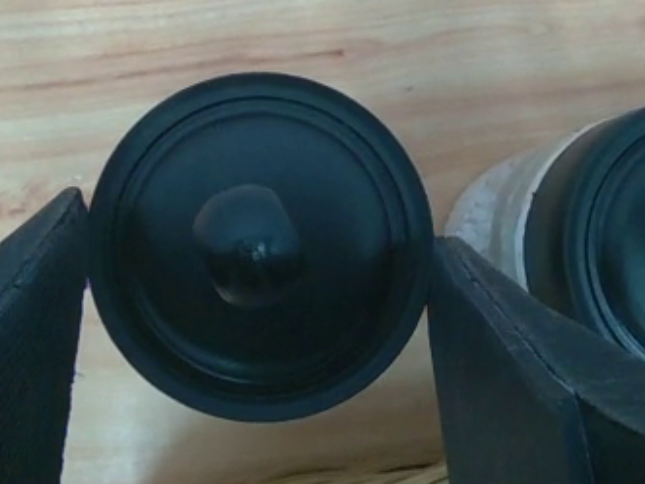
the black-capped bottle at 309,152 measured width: 53mm
